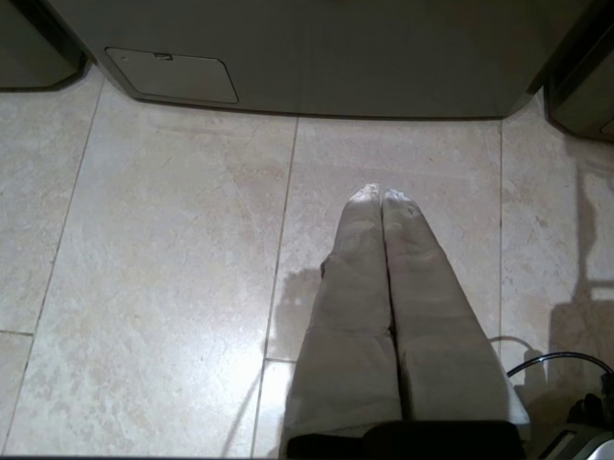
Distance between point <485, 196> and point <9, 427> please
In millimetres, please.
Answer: Roughly 757 millimetres in a straight line.
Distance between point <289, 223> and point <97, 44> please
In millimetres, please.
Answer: Roughly 344 millimetres in a straight line.
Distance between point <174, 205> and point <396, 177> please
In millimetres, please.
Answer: Roughly 344 millimetres in a straight line.
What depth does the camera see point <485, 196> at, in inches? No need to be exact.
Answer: I'd estimate 27 inches.
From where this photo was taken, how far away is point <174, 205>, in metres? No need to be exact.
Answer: I'd say 0.70 metres.
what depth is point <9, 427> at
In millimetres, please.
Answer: Roughly 645 millimetres.
